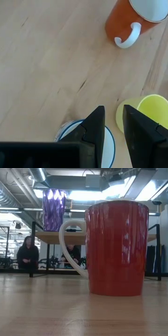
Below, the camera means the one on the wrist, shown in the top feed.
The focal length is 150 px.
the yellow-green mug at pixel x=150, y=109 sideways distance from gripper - Right: 101 mm.
